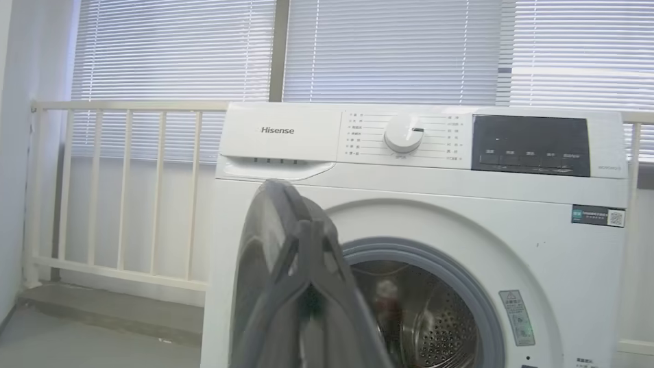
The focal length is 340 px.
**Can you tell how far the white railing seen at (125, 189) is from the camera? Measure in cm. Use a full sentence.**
The image puts the white railing seen at (125, 189) at a depth of 135.1 centimeters.

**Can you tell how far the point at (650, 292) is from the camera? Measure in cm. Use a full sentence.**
The image puts the point at (650, 292) at a depth of 107.0 centimeters.

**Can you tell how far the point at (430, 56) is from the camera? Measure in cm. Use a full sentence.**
The image puts the point at (430, 56) at a depth of 123.5 centimeters.

